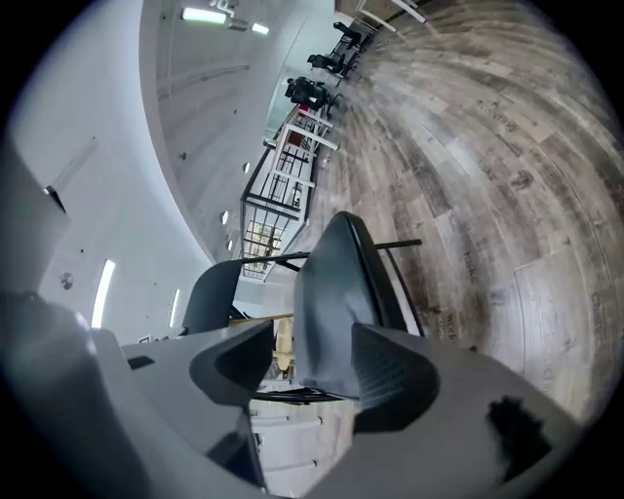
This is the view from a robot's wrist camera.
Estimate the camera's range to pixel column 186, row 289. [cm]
Around 425.8 centimetres
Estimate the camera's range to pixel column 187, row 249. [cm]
Around 330.3 centimetres
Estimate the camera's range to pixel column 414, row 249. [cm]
Around 55.0 centimetres
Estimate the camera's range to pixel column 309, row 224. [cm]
Around 205.6 centimetres
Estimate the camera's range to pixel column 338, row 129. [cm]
Around 180.8 centimetres
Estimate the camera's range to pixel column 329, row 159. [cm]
Around 191.4 centimetres
